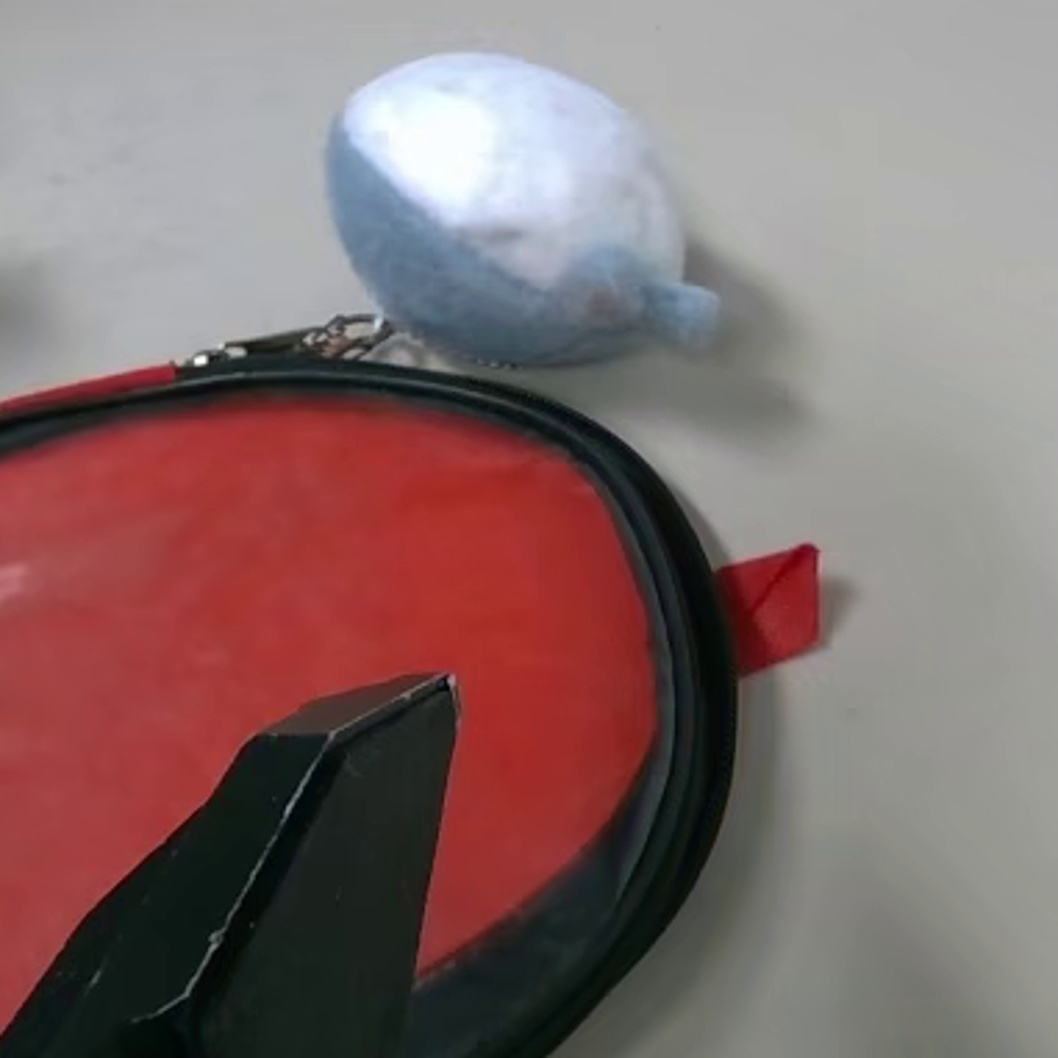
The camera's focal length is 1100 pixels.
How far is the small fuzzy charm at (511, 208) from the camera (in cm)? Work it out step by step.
Physical size ≈ 7.1 cm
Opposite edges: (338, 228), (669, 190)
Apparent size = sqrt((669 - 338)^2 + (228 - 190)^2) = 333 px
Distance from the camera = focal length * physical size / apparent size = 1100 * 7.1 / 333 = 23.5 cm
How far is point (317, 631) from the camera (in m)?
0.210
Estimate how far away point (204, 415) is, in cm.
23.3
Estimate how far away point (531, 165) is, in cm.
21.7
